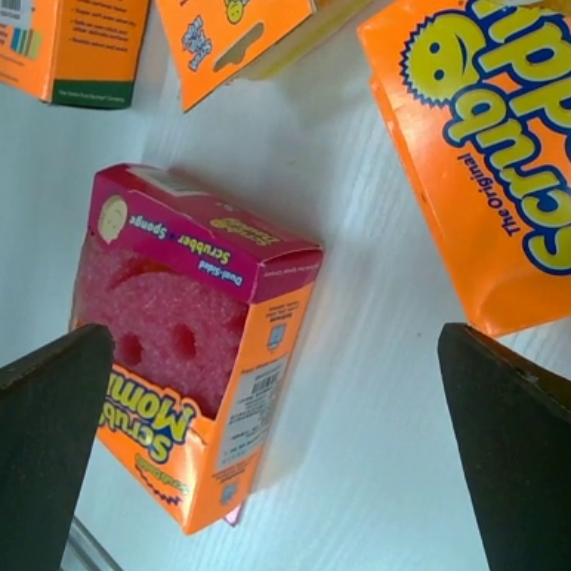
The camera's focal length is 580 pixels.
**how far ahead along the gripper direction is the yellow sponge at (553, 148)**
Approx. 3.6 centimetres

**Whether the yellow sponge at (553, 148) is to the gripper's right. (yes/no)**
Yes

